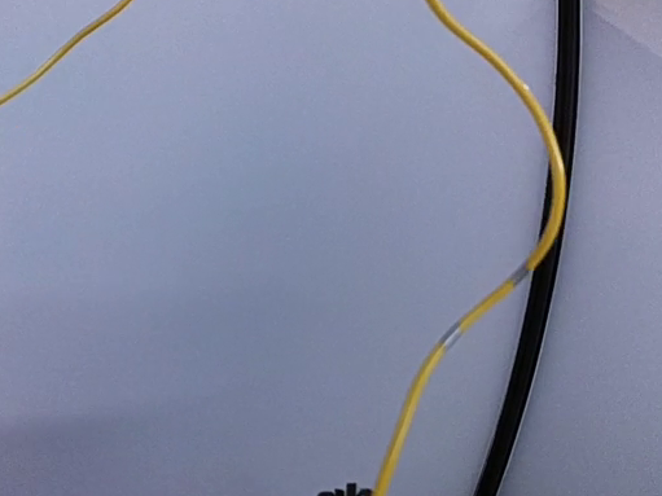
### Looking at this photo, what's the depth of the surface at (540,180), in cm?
63.4 cm

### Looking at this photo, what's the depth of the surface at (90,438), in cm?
28.5 cm

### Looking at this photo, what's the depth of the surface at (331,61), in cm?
36.7 cm

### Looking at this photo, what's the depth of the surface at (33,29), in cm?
21.8 cm

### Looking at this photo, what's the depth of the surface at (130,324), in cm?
29.8 cm

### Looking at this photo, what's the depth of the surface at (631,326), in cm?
54.3 cm

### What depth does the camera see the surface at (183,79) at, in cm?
29.2 cm

